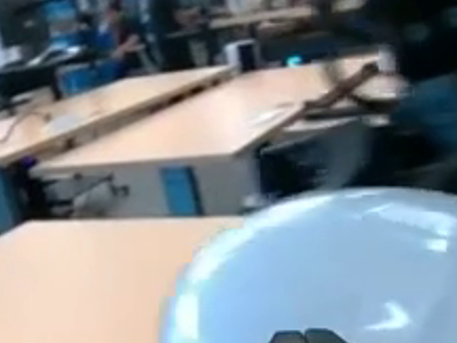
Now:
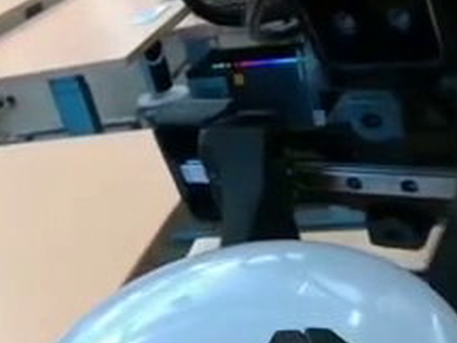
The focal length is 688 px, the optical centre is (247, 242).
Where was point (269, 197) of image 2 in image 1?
moved
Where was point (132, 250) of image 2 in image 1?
hidden
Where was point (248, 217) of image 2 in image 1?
moved
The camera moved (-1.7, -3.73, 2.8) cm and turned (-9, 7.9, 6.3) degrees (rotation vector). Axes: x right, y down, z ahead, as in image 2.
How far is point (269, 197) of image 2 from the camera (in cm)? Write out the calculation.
Match in image 1: it moved, so can't triangulate
Depth ≈ 23.7 cm
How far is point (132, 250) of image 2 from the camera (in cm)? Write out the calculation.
Match in image 1: hidden, so can't triangulate
Depth ≈ 86.8 cm
